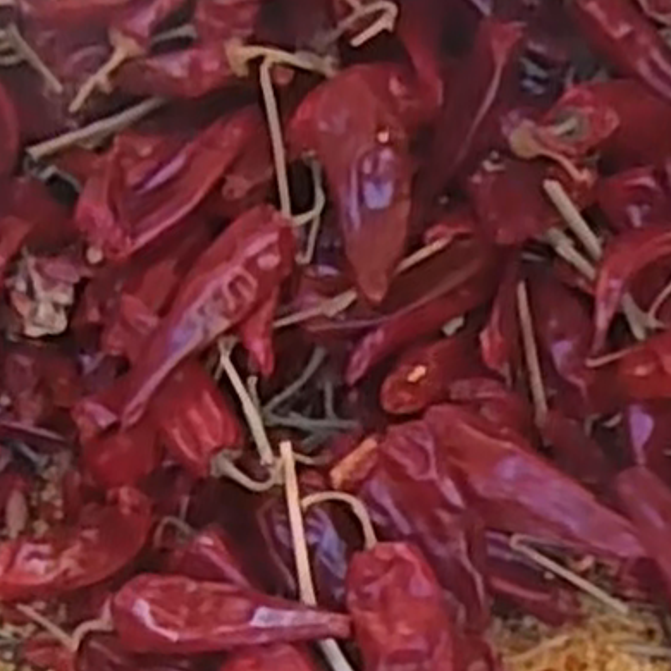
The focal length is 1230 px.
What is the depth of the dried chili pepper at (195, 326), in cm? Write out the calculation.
Opposite edges: (294, 228), (122, 413)
True size ≈ 9.5 cm
Size in pixels = sqrt((294 - 122)^2 + (413 - 228)^2) = 253 px
Depth = focal length * true size / size in pixels = 1230 * 9.5 / 253 = 46.2 cm
